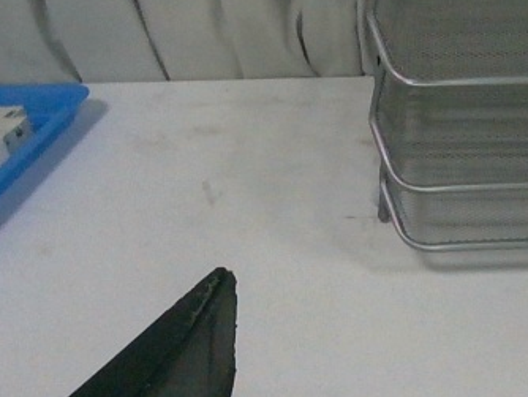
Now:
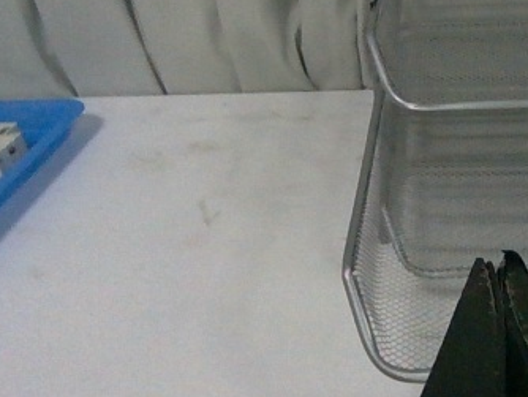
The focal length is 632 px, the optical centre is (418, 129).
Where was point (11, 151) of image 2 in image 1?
[19, 133]
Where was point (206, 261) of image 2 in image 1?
[209, 239]
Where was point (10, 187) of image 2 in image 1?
[17, 168]
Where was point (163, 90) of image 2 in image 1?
[166, 76]
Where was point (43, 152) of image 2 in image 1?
[49, 135]
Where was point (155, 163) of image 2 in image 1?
[159, 146]
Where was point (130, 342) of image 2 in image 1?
[136, 314]
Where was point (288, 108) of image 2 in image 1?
[289, 94]
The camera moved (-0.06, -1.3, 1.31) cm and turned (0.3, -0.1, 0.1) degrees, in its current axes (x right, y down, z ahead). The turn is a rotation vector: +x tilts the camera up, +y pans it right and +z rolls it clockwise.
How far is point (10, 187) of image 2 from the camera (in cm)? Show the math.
In image 1: (17, 168)
Lens distortion: small
Without the rotation = (17, 168) rotated by (-0.3, 0.1, -0.1) degrees = (18, 172)
Disparity in y = 172 - 187 = -15 px
Pixels from centre = 172 - 129 = 43 px
Depth = (focal length * move down - pixels from centre * move ahead) / disparity = (632 * (-1.3) - 43 * 1.31) / (-15) = (-821.6 - 56.33) / (-15) = -877.93 / (-15) = 58.5 cm
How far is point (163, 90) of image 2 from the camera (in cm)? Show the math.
In image 1: (166, 76)
Lens distortion: small
Without the rotation = (166, 76) rotated by (-0.3, 0.1, -0.1) degrees = (167, 80)
Disparity in y = 80 - 90 = -10 px
Pixels from centre = 80 - 129 = -49 px
Depth = (focal length * move down - pixels from centre * move ahead) / disparity = (632 * (-1.3) - (-49) * 1.31) / (-10) = (-821.6 - (-64.19)) / (-10) = -757.41 / (-10) = 75.7 cm
